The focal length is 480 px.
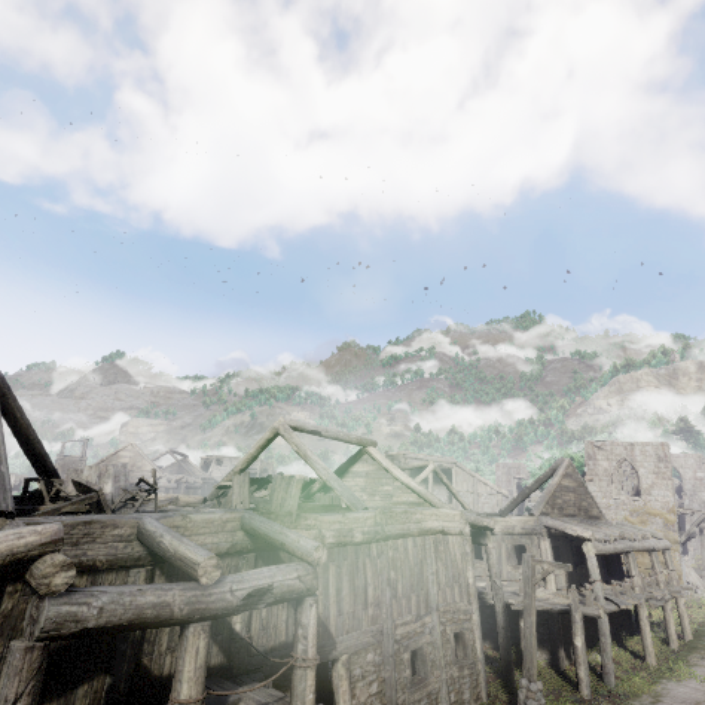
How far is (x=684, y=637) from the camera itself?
85.5ft

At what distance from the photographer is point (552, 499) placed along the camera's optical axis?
79.0 feet

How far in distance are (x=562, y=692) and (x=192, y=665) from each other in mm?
15928

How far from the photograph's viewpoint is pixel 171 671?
8.89 metres

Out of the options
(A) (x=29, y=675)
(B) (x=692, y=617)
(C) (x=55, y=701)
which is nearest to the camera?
(A) (x=29, y=675)

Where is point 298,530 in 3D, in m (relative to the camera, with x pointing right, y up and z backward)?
(-1.33, -4.41, -11.76)

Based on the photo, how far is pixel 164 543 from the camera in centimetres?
825

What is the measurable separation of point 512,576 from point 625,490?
85.9ft

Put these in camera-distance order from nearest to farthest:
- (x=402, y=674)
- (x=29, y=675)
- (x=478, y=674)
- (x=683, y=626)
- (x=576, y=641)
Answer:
(x=29, y=675) < (x=402, y=674) < (x=478, y=674) < (x=576, y=641) < (x=683, y=626)

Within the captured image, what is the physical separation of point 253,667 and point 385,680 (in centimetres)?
450

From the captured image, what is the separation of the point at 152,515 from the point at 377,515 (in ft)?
22.5

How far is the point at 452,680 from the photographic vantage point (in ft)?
48.6

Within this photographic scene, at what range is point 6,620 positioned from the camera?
7.35 m

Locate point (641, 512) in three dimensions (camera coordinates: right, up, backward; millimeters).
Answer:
(22248, -12427, -36597)

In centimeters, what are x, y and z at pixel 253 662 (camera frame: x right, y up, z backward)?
(-206, -653, -1008)

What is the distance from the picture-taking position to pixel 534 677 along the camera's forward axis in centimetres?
1459

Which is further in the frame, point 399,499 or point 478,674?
point 399,499

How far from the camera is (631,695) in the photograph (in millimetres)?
17556

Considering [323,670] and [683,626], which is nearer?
[323,670]

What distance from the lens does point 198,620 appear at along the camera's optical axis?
7.29 meters

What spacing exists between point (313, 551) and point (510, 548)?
56.0ft

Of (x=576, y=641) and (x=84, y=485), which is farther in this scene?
(x=576, y=641)

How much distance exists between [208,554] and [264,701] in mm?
3179
